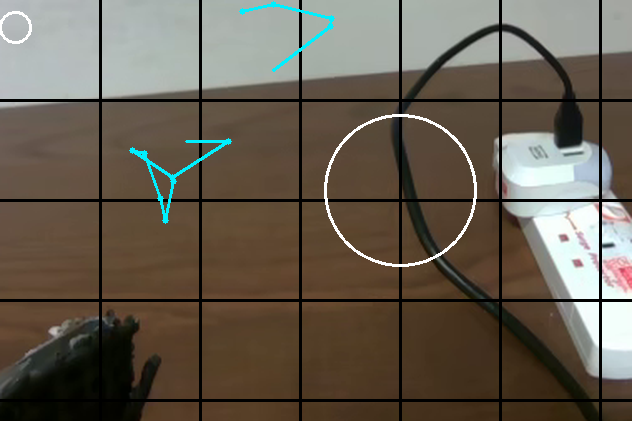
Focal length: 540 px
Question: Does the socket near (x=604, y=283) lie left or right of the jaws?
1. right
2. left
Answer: 1

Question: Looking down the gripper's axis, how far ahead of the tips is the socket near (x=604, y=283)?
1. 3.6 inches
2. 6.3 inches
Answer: 2

